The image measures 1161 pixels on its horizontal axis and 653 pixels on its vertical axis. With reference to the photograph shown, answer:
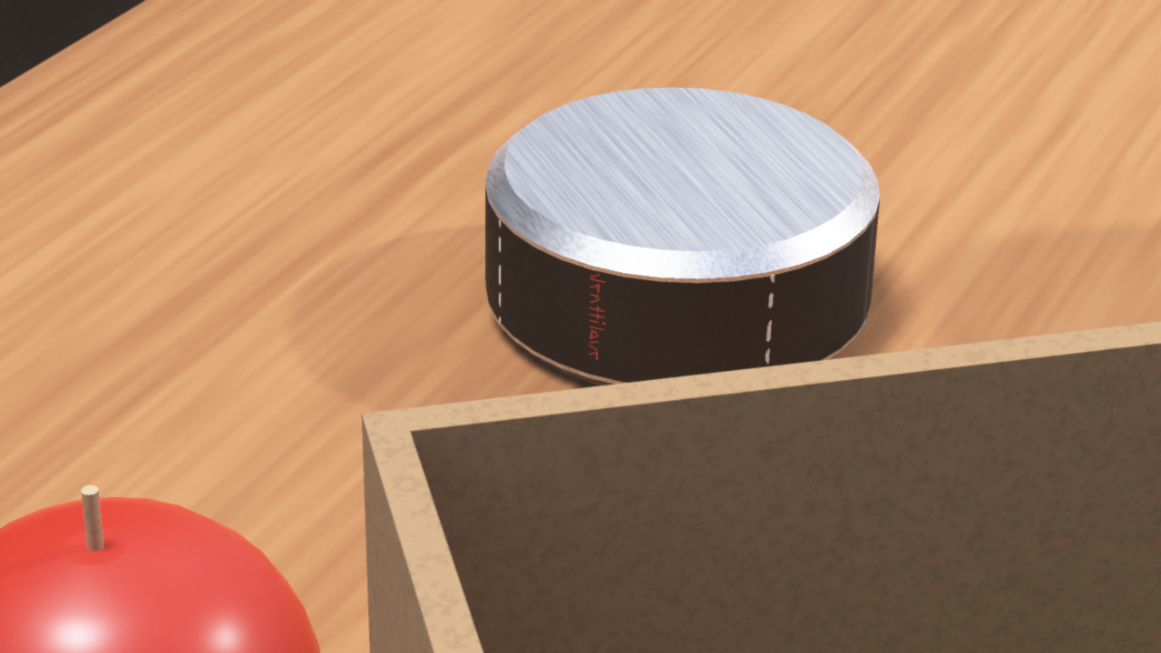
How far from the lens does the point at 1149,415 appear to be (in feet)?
1.043

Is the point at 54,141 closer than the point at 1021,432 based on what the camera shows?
No

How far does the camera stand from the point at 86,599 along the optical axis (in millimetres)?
363

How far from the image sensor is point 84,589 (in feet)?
1.195

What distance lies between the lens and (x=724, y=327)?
1.675 ft

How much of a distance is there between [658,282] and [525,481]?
0.682 ft

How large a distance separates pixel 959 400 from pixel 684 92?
26.8 centimetres

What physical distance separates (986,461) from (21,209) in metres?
0.333

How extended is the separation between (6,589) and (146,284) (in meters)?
0.201

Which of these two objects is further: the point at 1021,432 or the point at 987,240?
the point at 987,240

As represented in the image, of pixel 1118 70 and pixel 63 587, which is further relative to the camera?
pixel 1118 70

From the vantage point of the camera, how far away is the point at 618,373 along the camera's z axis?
51.8cm

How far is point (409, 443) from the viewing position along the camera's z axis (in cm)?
29.0

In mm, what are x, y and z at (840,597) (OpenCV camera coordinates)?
(33, 35, 321)

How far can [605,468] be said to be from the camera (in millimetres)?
302

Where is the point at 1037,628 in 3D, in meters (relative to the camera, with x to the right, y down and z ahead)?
(0.061, 0.040, 0.332)

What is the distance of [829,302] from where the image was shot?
0.521 metres

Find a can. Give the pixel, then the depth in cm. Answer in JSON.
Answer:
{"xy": [678, 236], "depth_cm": 51.1}
